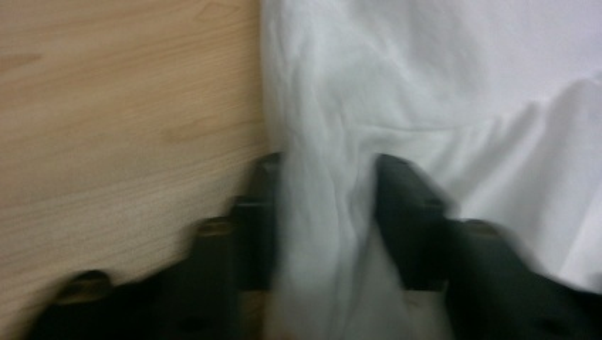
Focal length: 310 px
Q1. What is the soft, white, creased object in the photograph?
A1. A piece of fabric

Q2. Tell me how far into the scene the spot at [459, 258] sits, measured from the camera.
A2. 6.5 cm

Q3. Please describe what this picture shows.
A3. The picture shows a blurry close view of dark gripper fingers on either side of a fold of white fabric lying on a light wooden surface.

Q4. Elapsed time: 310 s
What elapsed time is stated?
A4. 310 seconds

